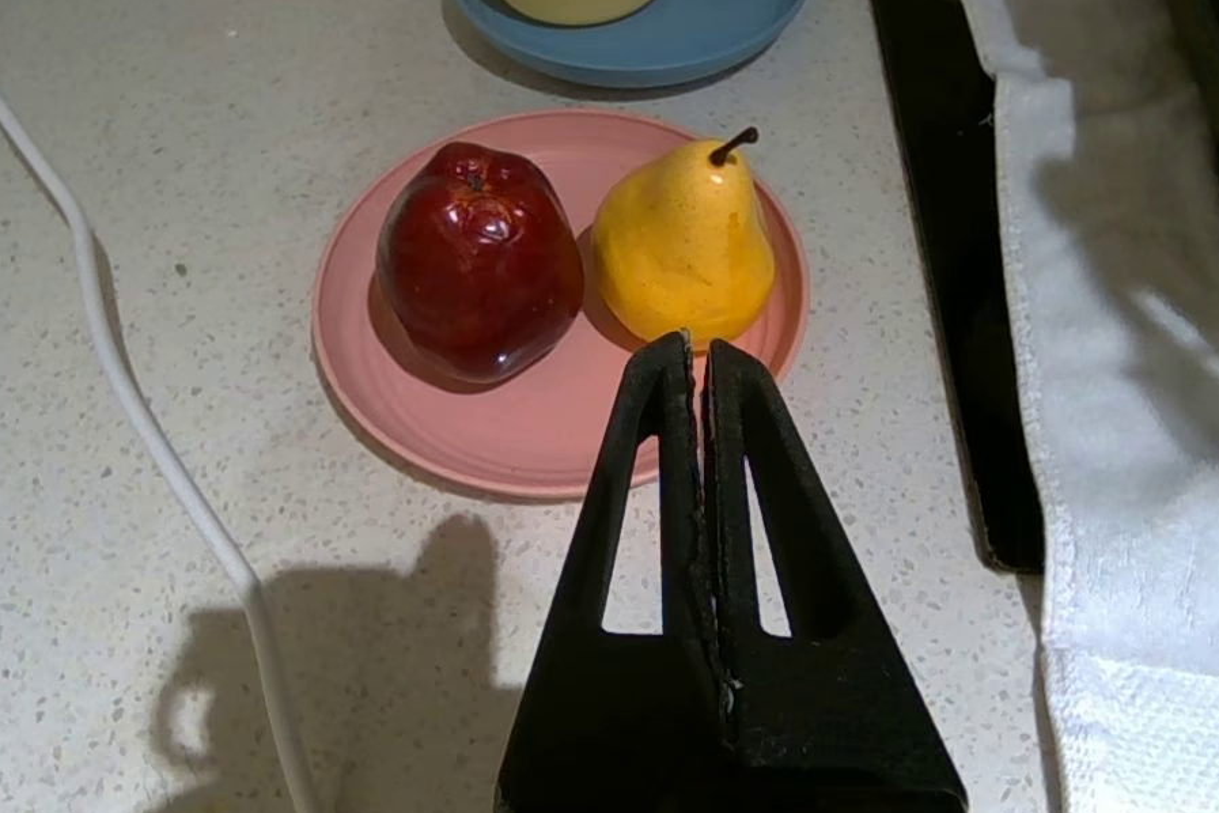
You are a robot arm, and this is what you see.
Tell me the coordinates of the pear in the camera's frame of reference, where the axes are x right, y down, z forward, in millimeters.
27, -61, 317
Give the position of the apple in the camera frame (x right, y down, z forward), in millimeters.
-43, -45, 304
